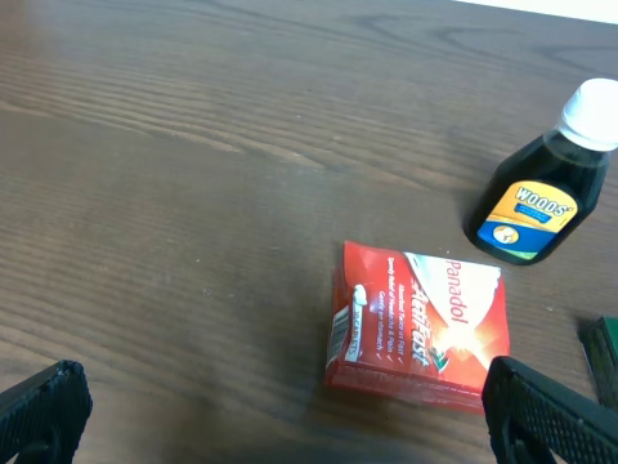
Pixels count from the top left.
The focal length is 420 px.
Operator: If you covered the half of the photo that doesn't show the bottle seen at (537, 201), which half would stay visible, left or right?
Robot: Right
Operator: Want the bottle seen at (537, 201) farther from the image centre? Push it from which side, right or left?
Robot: Left
